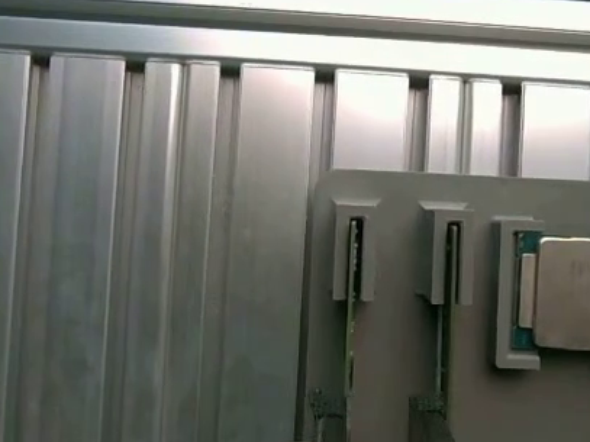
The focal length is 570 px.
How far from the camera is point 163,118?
244mm

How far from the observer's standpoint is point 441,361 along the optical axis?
0.21 m

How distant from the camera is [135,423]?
245mm

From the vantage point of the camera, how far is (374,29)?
24.2cm

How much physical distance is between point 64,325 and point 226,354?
0.07 m

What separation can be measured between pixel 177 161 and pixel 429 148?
0.11 metres

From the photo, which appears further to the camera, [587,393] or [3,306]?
[3,306]

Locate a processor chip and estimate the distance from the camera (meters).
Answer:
[584, 293], 0.211 meters

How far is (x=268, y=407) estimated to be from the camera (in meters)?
0.24

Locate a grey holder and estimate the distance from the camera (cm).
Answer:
[379,205], 23.0 cm

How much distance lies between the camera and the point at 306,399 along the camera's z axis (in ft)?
0.77

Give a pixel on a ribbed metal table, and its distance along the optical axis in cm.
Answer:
(105,276), 24.5 cm

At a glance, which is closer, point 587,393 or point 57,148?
point 587,393

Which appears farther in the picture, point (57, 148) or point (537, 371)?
point (57, 148)

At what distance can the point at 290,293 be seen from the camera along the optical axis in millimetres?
239

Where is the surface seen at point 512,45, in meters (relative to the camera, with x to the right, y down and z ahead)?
(0.095, -0.077, 0.239)

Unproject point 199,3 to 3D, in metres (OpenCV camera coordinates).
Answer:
(-0.040, -0.092, 0.241)

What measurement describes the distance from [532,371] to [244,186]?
0.14 m

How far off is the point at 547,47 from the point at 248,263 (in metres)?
0.16

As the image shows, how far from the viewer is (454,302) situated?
206 mm
